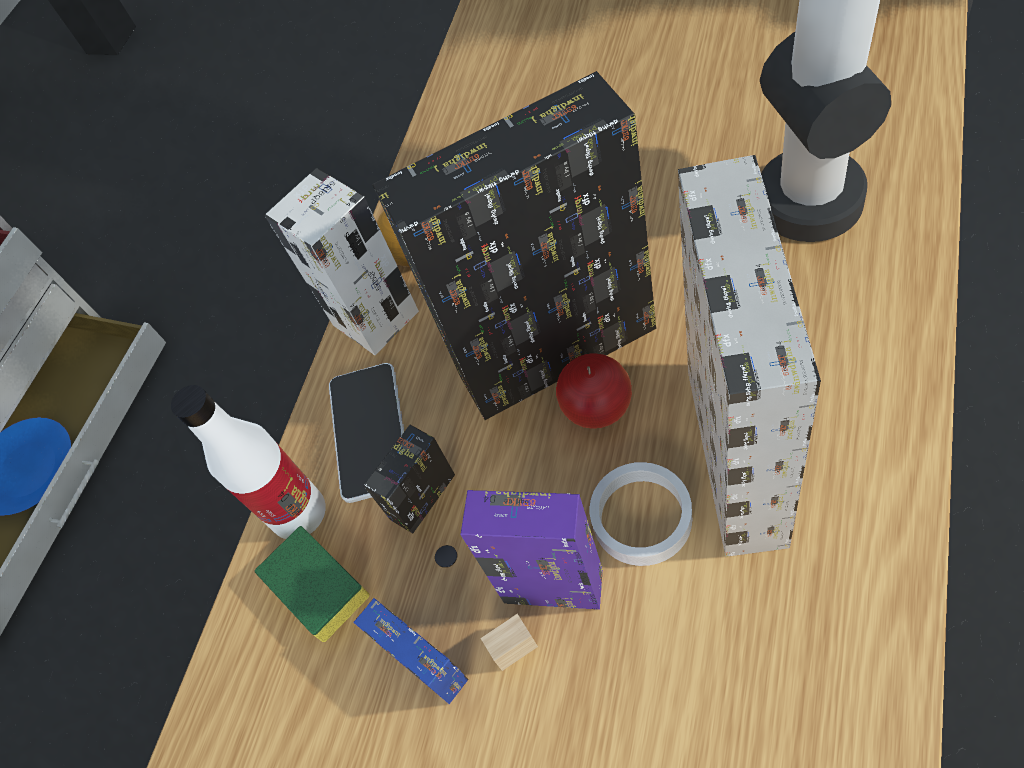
[request] Camera-wise, pixel [787, 608] or pixel [80, 292], which is closer?
[reply] Pixel [787, 608]
[request] Which is the closer of the two, pixel [296, 559] or the box at [534, 547]?
[reply] The box at [534, 547]
[request] Say how far the box at [534, 547] is from the bottle at [251, 465]. Roughly is fine.
[reply] About 27 cm
[request] Estimate depth: the bottle at [251, 465]. Roughly is fine.
[reply] About 81 cm
[request] What's the camera's distance to pixel [590, 406]? Roughly is fine.
[reply] About 88 cm
[request] Camera-to-pixel [624, 207] range? Roughly is fine.
[reply] About 80 cm
[request] Taking 51 cm as the threshold, is pixel [573, 57] beyond it from the camera? Yes or no?
[reply] Yes
[request] how far pixel [296, 559] from pixel [514, 662]
Roughly is fine.
[reply] About 23 cm
